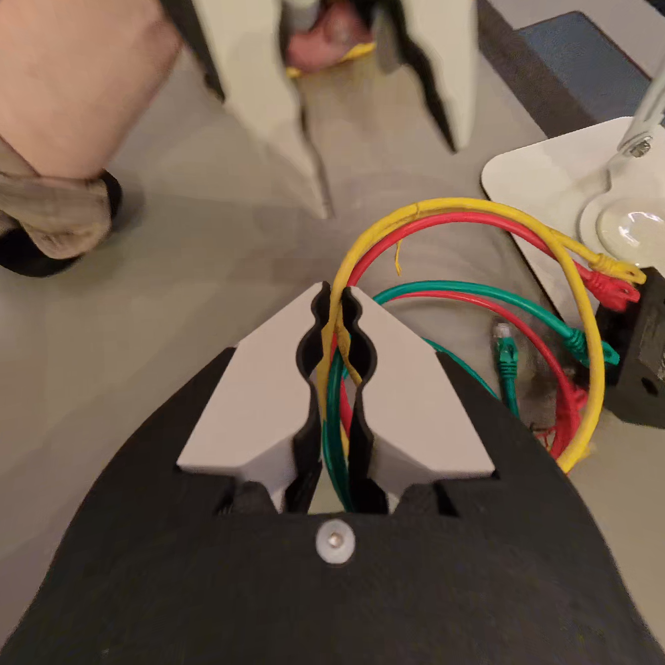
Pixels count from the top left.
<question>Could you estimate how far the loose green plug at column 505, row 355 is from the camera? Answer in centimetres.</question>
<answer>22.3 cm</answer>
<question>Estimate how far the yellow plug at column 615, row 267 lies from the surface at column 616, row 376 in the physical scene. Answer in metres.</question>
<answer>0.064 m</answer>
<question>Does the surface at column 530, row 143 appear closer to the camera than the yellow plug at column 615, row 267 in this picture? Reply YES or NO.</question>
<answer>NO</answer>
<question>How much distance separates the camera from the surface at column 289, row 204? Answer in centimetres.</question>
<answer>29.5 cm</answer>
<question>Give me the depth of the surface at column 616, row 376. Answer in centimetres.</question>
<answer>17.8 cm</answer>
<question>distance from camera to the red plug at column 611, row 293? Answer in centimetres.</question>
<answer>19.0 cm</answer>
